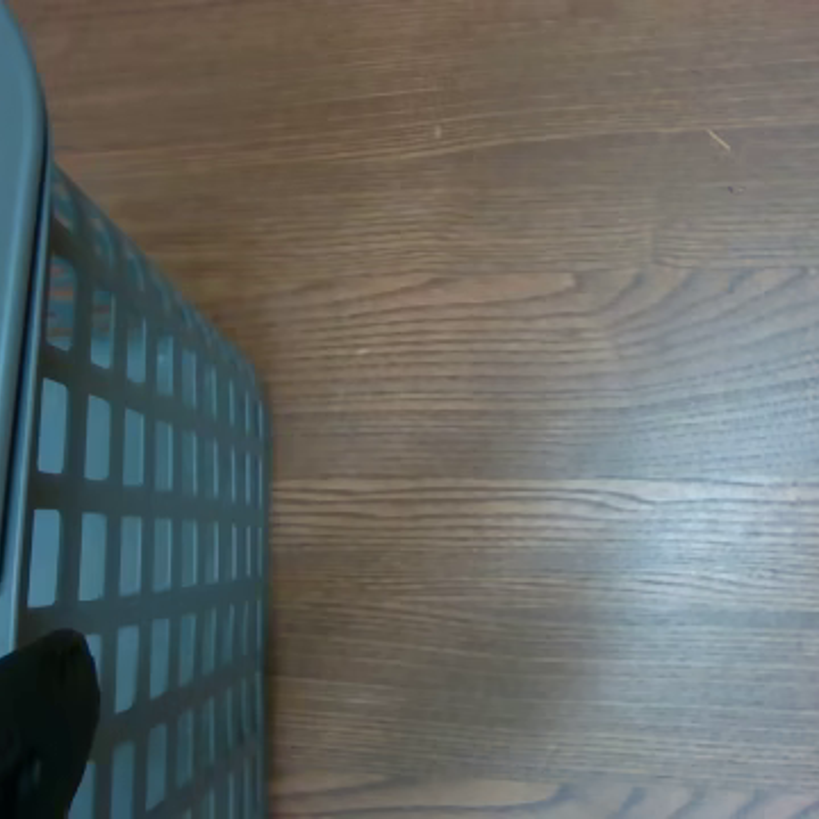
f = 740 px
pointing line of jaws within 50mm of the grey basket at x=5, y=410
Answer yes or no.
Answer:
No
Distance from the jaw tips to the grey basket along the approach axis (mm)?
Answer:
Still 70mm.
